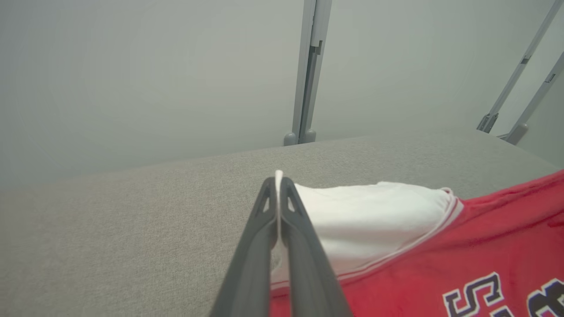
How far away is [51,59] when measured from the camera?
409mm

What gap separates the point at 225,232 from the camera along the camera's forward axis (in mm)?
226

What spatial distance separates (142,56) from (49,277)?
0.438 m

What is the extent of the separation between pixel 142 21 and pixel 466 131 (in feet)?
2.503

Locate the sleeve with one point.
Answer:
(370, 220)

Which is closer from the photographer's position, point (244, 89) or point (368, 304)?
point (368, 304)

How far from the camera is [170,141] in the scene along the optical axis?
59.2 centimetres

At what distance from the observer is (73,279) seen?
180 mm

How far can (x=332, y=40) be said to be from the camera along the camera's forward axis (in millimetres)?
601

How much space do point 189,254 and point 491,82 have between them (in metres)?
1.261

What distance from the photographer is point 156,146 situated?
0.585m

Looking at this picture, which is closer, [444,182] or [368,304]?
[368,304]

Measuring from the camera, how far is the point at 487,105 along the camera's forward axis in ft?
3.173

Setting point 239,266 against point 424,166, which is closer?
point 239,266

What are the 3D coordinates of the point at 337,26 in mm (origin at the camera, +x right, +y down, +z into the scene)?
(153, -341, 582)

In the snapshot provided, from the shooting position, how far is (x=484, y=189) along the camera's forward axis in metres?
0.307

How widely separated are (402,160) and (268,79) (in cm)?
39.2

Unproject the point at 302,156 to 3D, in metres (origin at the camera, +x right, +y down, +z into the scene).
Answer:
(0.036, 0.005, 0.367)
